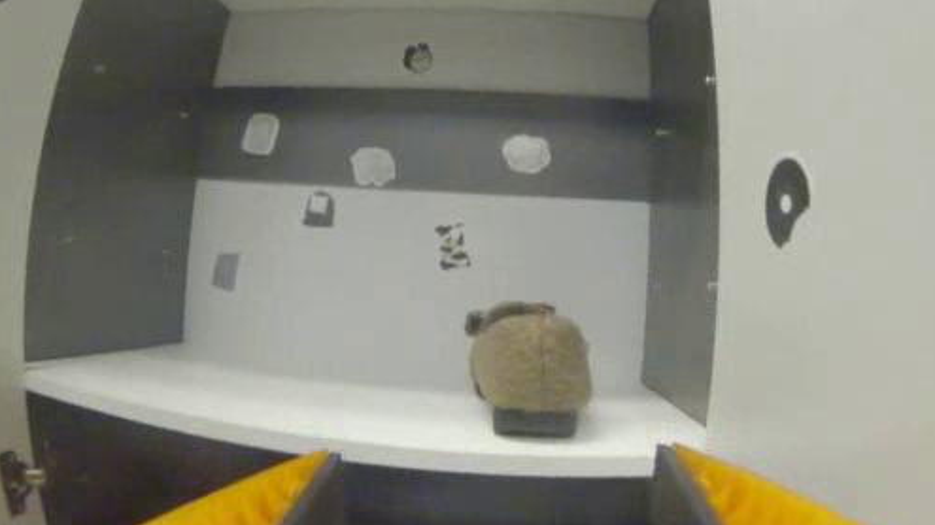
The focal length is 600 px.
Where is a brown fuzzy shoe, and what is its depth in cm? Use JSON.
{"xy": [524, 342], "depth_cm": 33.8}
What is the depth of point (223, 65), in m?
0.635
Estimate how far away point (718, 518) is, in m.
0.102
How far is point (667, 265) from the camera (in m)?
0.513
